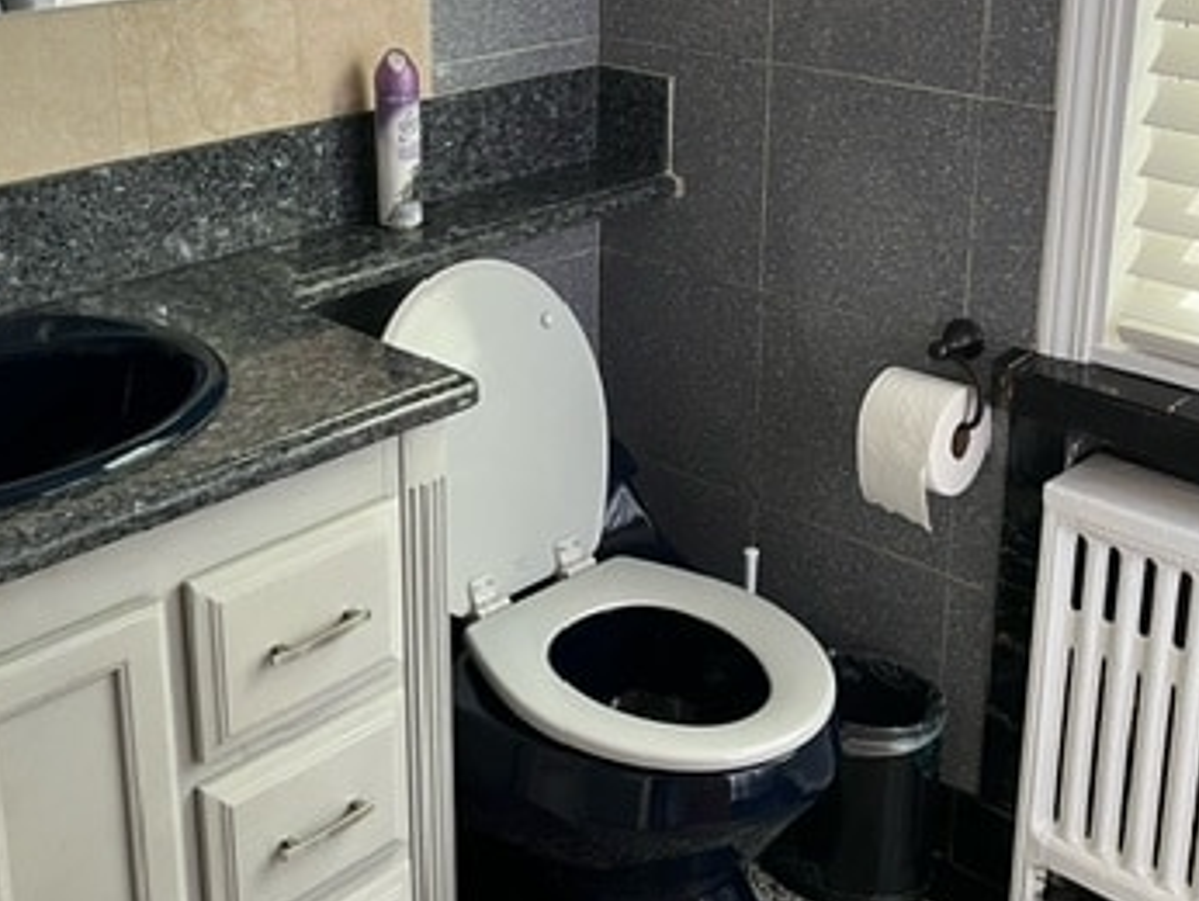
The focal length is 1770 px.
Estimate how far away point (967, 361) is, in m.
2.143
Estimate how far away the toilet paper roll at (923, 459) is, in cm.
211.7
